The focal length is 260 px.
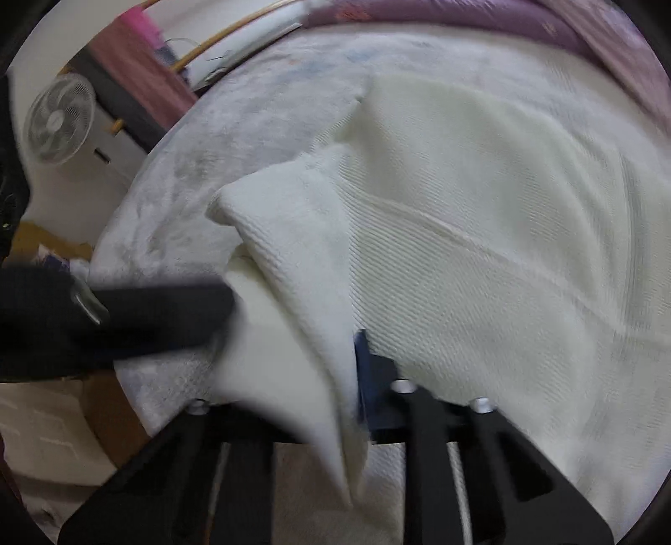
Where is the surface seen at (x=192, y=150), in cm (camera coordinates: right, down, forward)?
(-26.0, -22.5, 38.4)

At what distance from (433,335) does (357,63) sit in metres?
0.450

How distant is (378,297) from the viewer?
137mm

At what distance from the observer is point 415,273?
13.7 cm

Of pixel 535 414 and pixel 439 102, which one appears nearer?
pixel 535 414

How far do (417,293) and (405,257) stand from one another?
2.2 cm

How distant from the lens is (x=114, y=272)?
33.3cm

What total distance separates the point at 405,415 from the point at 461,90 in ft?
0.805

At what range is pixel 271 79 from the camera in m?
0.407

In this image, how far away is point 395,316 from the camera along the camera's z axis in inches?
5.15

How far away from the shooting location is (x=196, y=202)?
312 millimetres

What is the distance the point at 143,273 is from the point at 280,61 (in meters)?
0.540

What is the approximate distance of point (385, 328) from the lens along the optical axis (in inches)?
5.13

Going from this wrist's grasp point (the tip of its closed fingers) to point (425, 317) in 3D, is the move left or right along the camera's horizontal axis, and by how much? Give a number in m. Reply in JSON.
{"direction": "right", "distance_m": 0.046}

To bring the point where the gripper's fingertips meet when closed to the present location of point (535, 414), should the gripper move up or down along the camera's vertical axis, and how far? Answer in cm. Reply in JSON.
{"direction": "down", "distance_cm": 3.5}

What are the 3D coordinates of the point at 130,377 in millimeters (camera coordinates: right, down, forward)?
(-265, 135, 237)

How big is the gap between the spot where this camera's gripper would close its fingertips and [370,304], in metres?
0.028

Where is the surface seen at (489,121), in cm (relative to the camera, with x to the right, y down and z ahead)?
(12.6, -12.3, 15.5)

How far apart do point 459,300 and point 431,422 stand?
0.261 feet

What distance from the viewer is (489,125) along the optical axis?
0.155 metres

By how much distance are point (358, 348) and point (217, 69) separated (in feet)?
6.116

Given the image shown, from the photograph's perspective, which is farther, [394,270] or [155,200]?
[155,200]

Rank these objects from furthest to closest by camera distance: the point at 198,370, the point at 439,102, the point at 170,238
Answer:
the point at 170,238 > the point at 198,370 > the point at 439,102

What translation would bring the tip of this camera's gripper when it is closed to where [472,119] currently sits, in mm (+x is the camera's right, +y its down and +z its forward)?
(111, -162, 32)

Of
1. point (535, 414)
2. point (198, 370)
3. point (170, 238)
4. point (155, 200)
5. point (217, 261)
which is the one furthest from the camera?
point (155, 200)

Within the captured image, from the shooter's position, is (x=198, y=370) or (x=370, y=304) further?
(x=198, y=370)

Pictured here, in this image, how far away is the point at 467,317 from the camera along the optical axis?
4.74 inches
